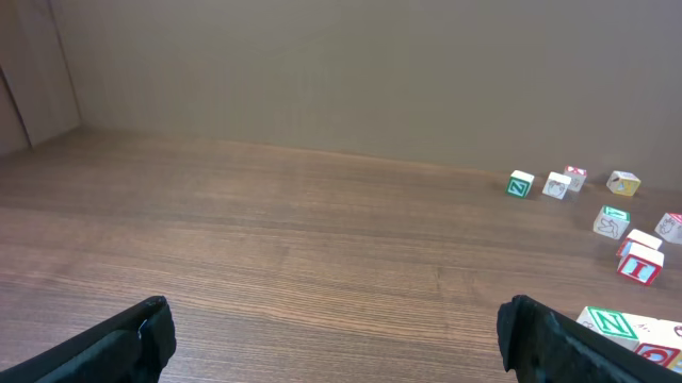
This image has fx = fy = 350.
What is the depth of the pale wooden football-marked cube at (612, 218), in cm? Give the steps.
True size: about 3.7 cm
Endpoints: (607, 235), (616, 209)
Size in the image = sqrt((616 - 607)^2 + (235 - 209)^2) = 28 px
Depth = focal length * true size / size in the image = 350 * 3.7 / 28 = 46.2 cm
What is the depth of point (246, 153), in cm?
59.8
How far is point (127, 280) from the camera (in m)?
0.326
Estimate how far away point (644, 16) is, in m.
0.484
